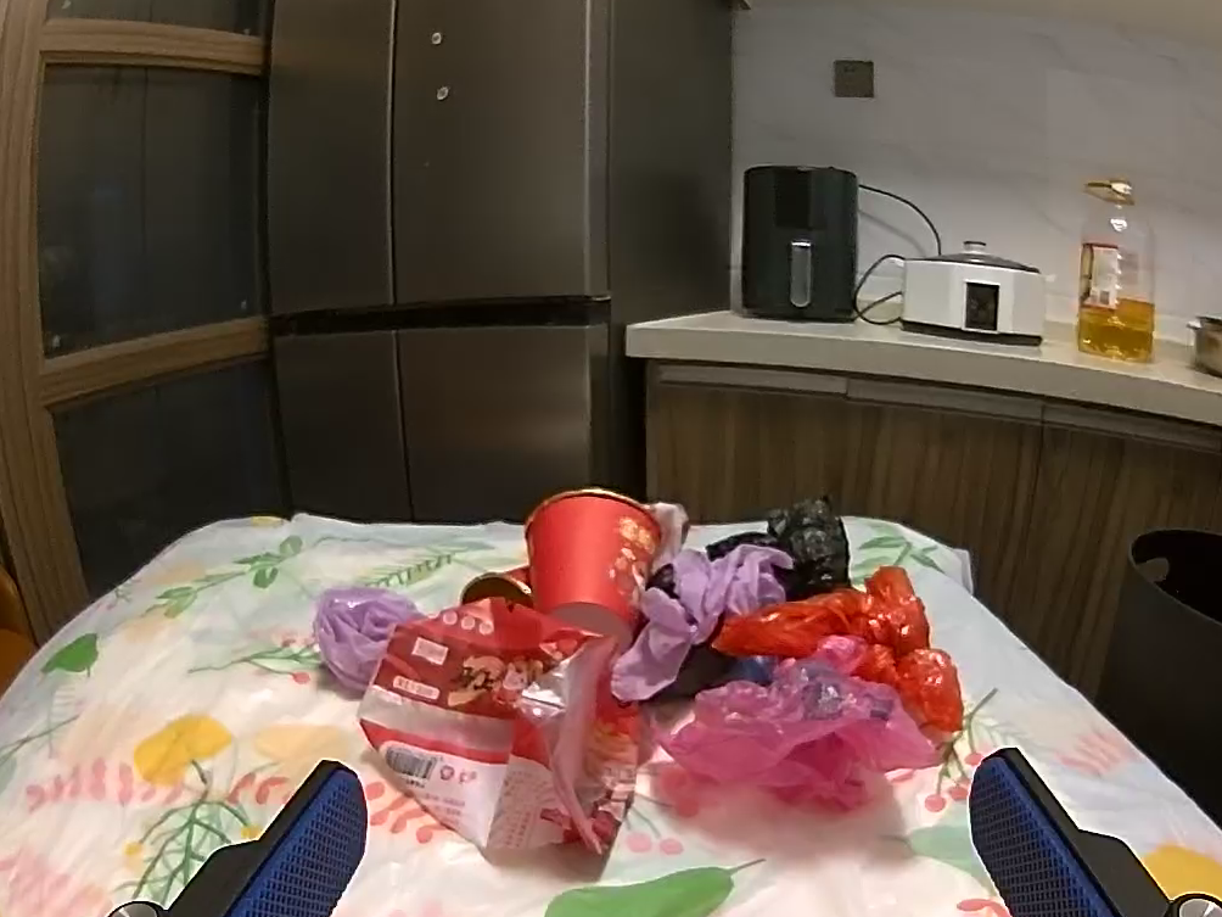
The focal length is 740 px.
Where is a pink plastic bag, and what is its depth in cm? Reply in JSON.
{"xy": [817, 733], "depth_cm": 29.1}
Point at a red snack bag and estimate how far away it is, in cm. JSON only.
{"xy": [493, 717], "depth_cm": 33.2}
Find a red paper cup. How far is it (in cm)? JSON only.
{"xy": [594, 541], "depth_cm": 40.2}
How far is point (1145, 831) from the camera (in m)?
0.310
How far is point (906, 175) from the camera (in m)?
1.350
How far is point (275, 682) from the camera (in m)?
0.406
